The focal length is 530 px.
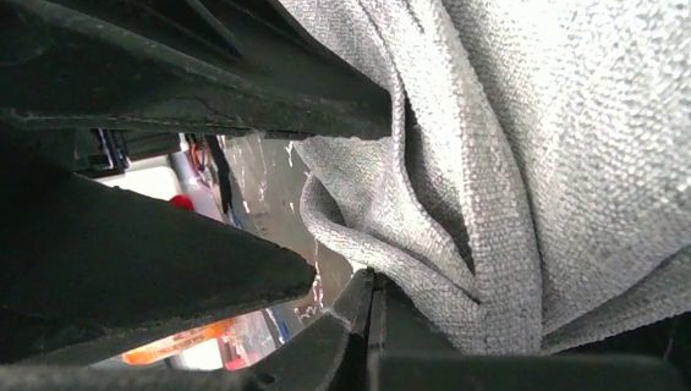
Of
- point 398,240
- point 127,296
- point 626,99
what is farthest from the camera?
point 127,296

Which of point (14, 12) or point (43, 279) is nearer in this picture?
point (14, 12)

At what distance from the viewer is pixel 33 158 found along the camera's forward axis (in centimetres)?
14.5

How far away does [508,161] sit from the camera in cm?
8.7

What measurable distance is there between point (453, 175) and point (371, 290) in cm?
4.0

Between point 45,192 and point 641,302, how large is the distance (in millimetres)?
150

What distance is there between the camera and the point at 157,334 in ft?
0.457

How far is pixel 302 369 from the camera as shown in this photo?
77 mm

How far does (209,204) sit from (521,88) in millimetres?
540

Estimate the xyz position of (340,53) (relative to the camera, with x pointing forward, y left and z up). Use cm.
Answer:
(13.4, 0.1, 3.5)

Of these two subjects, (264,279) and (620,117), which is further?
(264,279)

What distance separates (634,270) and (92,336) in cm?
11.6

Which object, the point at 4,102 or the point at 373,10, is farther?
the point at 373,10

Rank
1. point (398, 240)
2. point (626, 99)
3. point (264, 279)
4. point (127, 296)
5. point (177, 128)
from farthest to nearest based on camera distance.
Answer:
point (264, 279) > point (127, 296) > point (398, 240) > point (177, 128) > point (626, 99)

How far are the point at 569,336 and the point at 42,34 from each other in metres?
0.094

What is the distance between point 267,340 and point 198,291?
0.379 meters

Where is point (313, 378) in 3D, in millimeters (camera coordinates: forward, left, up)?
(73, 4, -25)

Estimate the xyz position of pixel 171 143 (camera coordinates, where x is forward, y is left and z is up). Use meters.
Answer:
(0.478, 0.148, 0.044)

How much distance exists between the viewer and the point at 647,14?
0.192ft

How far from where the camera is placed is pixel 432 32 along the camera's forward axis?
0.312 feet

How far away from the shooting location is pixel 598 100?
0.068 m

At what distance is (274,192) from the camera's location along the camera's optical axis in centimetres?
29.5

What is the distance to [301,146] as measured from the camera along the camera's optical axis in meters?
0.166
